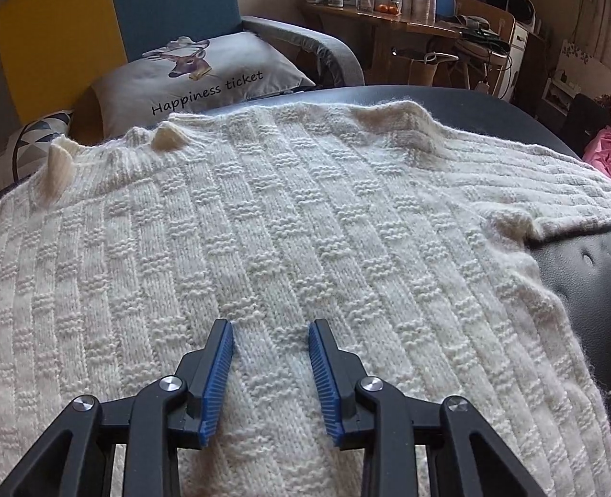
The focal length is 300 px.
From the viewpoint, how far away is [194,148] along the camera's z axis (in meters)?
0.196

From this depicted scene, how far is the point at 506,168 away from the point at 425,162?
9.3cm

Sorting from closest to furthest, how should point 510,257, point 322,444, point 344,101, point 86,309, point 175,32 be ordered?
point 322,444 < point 86,309 < point 510,257 < point 344,101 < point 175,32

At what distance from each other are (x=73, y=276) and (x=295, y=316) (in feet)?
0.405

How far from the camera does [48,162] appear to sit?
15.8 cm

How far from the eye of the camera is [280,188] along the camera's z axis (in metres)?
0.173

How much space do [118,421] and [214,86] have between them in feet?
2.249

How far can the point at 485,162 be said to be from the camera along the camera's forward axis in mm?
215

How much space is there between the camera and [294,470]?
0.275 ft

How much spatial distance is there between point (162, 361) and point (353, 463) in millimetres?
87

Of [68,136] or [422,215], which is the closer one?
[422,215]

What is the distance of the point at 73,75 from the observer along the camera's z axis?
0.523 m

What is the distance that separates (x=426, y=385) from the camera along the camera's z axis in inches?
4.16

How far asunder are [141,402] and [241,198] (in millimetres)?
126

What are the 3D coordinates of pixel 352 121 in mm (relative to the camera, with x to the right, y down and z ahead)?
(40, -103, 223)

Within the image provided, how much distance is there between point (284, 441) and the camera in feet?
0.299

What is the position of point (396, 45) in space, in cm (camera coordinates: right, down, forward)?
(38.5, -78.8, 92.0)

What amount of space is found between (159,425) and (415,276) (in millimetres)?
126

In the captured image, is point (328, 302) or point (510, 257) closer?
point (328, 302)

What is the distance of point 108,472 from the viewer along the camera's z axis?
0.049 metres

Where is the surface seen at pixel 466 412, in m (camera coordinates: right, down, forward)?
(0.048, 0.046, 0.066)

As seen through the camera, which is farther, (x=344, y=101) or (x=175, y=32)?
(x=175, y=32)

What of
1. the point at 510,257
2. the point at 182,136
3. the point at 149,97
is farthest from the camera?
the point at 149,97
